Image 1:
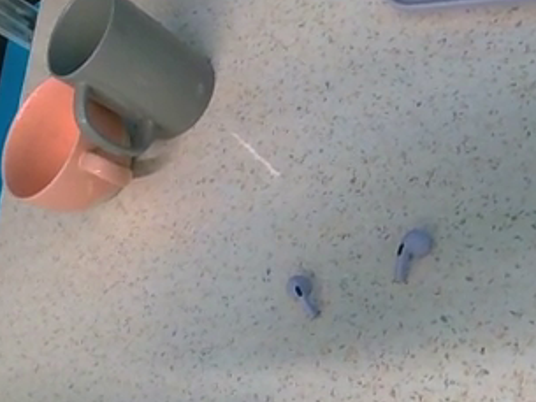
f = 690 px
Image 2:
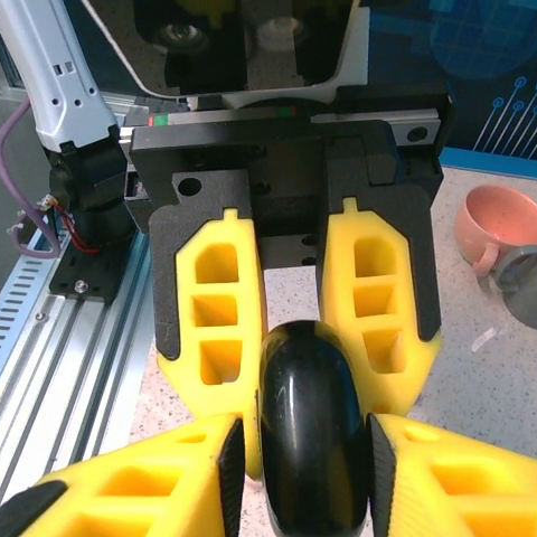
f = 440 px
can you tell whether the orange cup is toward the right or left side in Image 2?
right
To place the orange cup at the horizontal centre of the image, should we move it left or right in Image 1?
right
